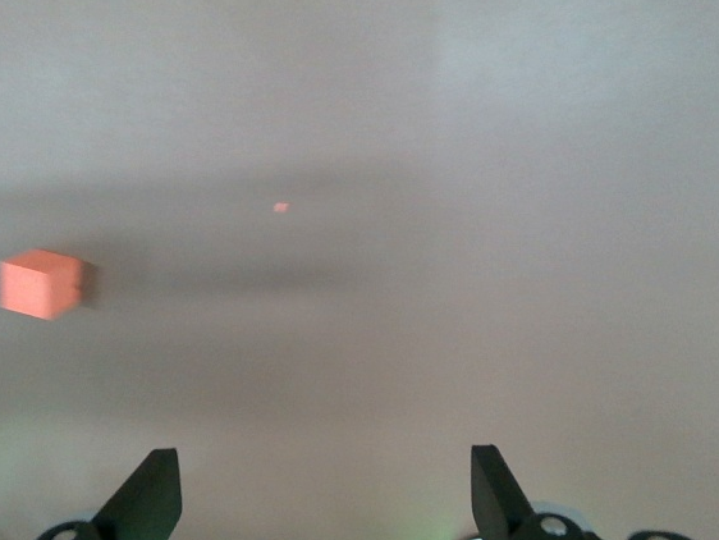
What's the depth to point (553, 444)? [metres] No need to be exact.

That's 0.65 m.

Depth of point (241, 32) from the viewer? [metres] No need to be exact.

Maybe 0.54 m.

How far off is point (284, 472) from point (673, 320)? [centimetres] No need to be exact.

Approximately 55 cm.

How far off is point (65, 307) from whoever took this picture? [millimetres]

About 648 mm.

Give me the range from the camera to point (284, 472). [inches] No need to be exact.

About 28 in.

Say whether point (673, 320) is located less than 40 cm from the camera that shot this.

no

